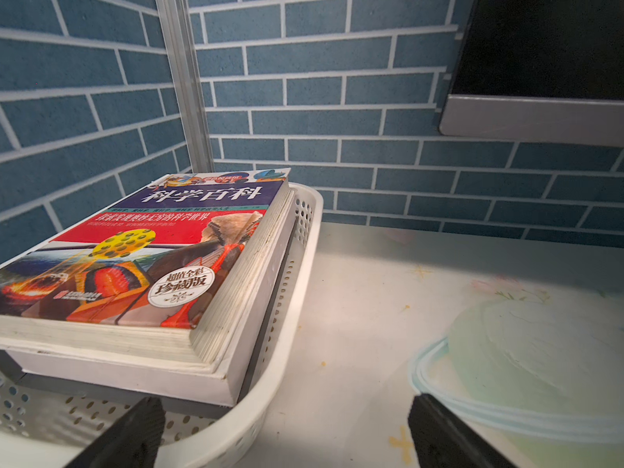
How far into the scene is pixel (497,204), counting from the camera? -> 17.6 in
What depth does the camera see pixel (338,312) at? -> 11.5 in
Estimate the true distance between pixel (352,288) and pixel (71,159). -> 13.5 in
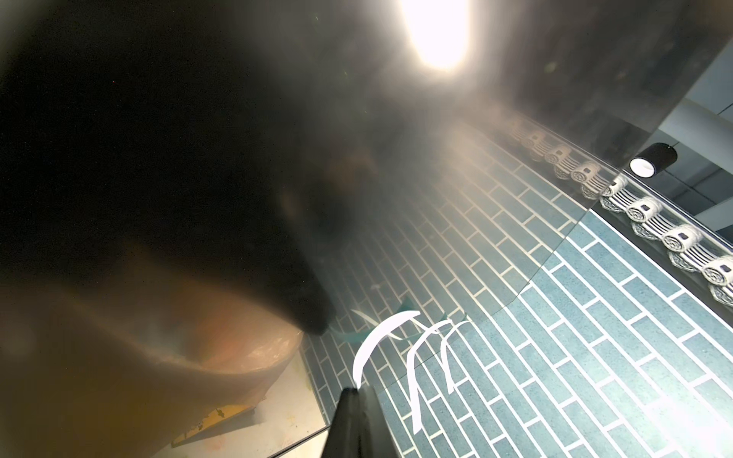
How far into the scene is pixel (553,280), counting from the camera? -> 23.1 in
What depth does the camera see pixel (493,387) at? -> 23.2 in
Estimate the true distance between pixel (478,367) and pixel (478,413). -> 3.7 in
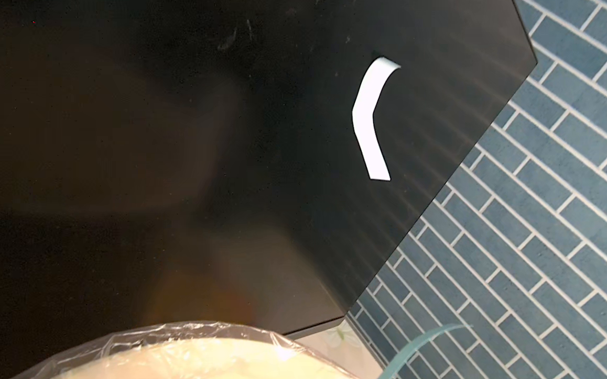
How far into the scene is pixel (45,130), counting from the camera? -> 5.9 in
What depth does the camera see pixel (443,332) at? -> 24.6 in
Estimate the true distance between pixel (388,55) and pixel (151,182). -> 5.6 in
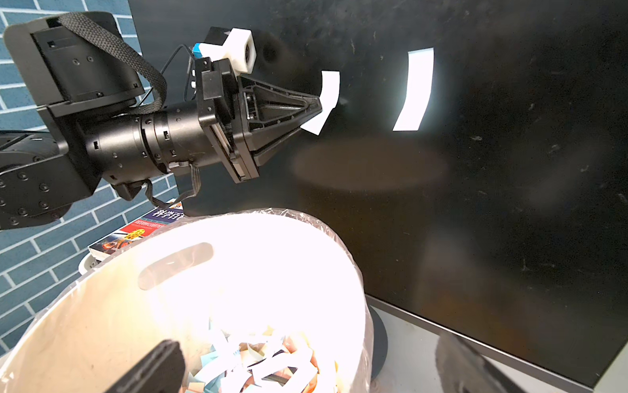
How far into the scene is pixel (356,4), counting from the camera? -> 9.2 in
What depth does the camera see the bin near (174,302) at? -> 12.8 in
Estimate the true distance between the bin near (174,302) and pixel (103,218). -> 20.6 in
